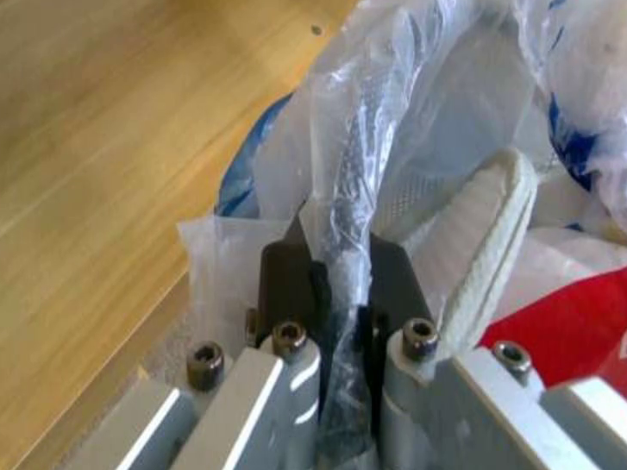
Tell me by how much point (66,261) is farther from the camera than the white slipper at (482,245).
Answer:
211 mm
